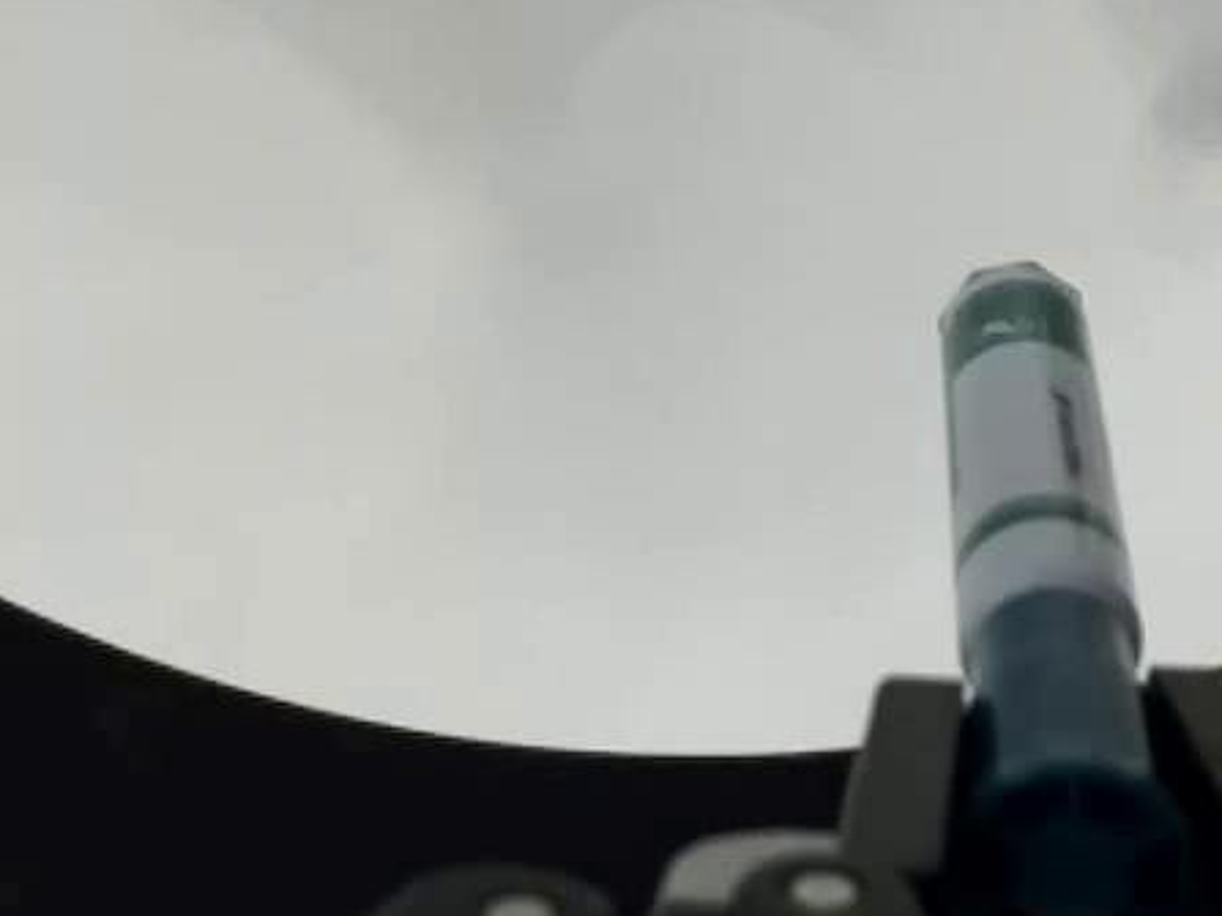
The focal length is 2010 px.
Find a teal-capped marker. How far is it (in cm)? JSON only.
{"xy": [1073, 818], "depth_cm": 14.3}
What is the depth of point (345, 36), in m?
0.394
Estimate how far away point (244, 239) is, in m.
0.420
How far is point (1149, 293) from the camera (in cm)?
44.2
